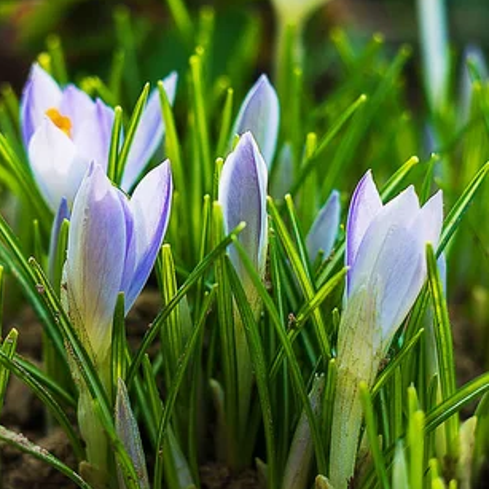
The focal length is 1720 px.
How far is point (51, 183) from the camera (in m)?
0.379
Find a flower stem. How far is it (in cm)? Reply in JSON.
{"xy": [290, 82], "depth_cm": 43.3}
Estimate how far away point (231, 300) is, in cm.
35.9
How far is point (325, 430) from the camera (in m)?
0.353
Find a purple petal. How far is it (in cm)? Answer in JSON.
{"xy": [94, 258], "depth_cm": 34.3}
